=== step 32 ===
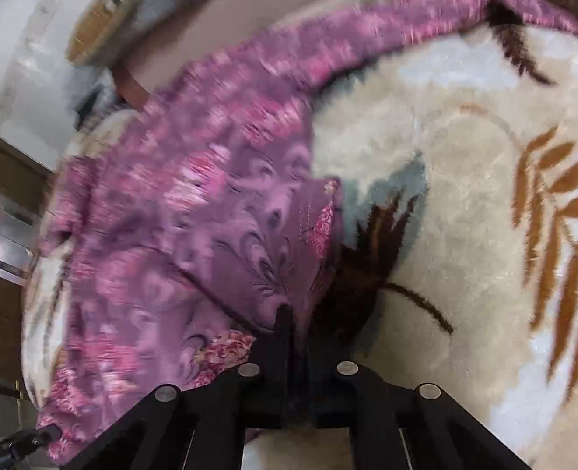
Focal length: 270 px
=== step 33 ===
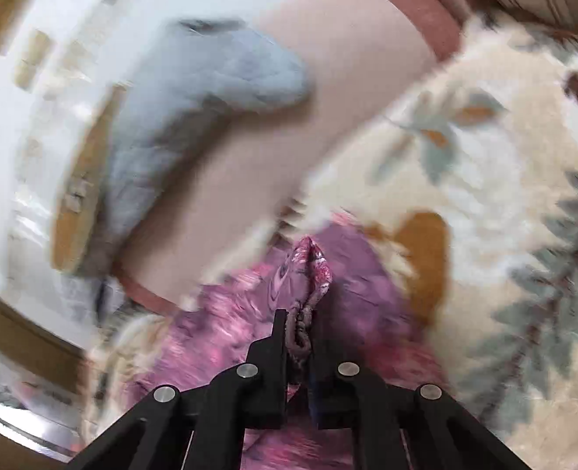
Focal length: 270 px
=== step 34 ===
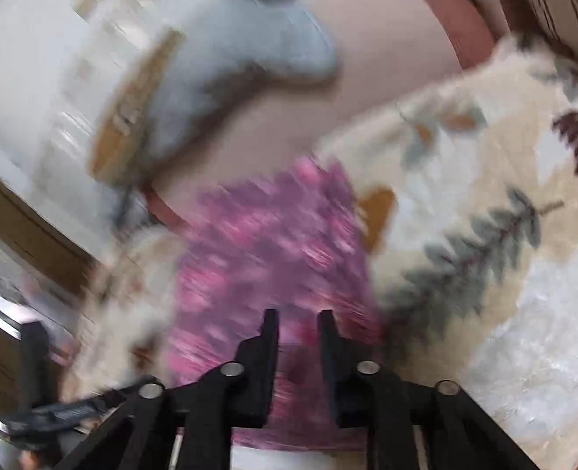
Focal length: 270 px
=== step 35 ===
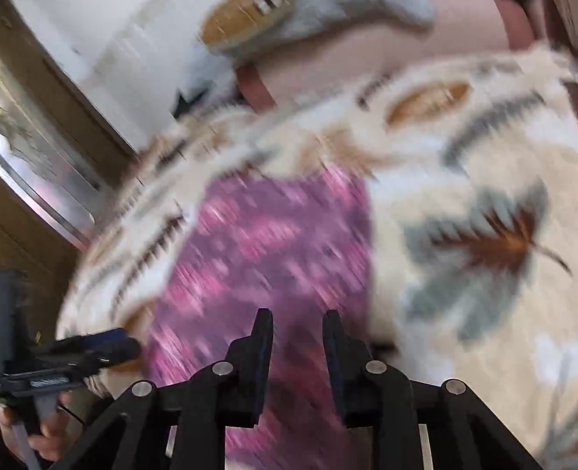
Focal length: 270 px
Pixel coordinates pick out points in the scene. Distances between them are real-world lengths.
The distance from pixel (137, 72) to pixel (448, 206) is 1335 millimeters.
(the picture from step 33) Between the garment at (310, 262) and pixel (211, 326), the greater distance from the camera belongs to pixel (211, 326).
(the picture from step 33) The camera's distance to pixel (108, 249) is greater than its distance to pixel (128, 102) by 92 millimeters.
